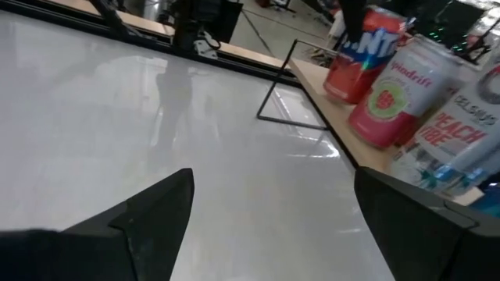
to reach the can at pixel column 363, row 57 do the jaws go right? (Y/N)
Y

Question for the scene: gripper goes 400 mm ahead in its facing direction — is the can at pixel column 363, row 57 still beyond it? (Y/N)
N

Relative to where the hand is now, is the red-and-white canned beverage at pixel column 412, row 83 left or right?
Right

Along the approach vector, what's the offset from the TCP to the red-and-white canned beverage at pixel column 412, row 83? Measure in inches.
About 6.9 in

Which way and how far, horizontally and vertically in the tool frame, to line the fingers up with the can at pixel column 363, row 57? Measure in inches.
5.2 in to the right, 1.6 in up

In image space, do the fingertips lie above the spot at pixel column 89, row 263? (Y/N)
Y

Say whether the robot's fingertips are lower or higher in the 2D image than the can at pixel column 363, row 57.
Lower

